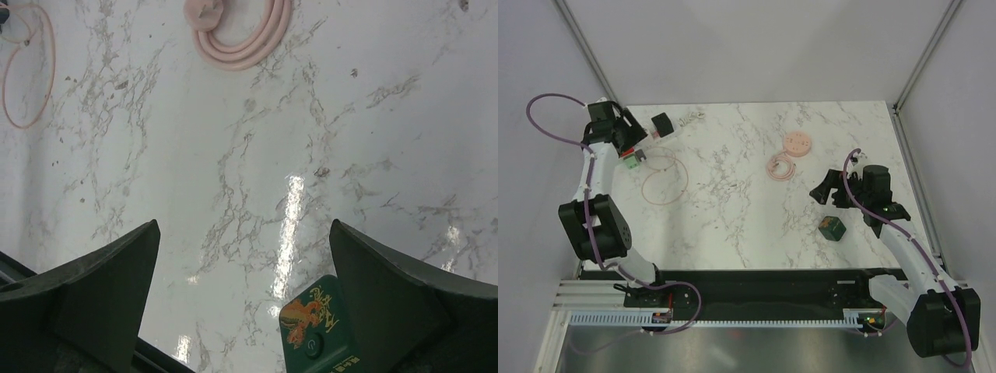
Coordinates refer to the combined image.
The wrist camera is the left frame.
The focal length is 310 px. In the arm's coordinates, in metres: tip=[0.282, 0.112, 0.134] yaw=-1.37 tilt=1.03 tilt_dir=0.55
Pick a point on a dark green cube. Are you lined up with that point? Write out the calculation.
Dark green cube: pixel (319, 335)
Spot straight below the gripper: (317, 220)
Offset right in the image ≈ 0.020 m
Offset up in the image ≈ -0.067 m
Image right, in the arm's axes = (cos(yaw), sin(yaw)) = (cos(-1.37), sin(-1.37)) = (0.199, -0.980)
Image up, in the arm's axes = (-sin(yaw), cos(yaw)) = (0.980, 0.199)
Move = offset right × image right + offset up × image up = 0.020 × (0.199, -0.980) + (-0.067) × (0.980, 0.199) = (-0.062, -0.033) m
New position = tip + move = (0.282, 0.112) + (-0.062, -0.033) = (0.220, 0.079) m
Length of the move = √((-0.062)² + (-0.033)²) = 0.070 m
Lined up (within 0.02 m)? 0.070 ≥ 0.02, so no
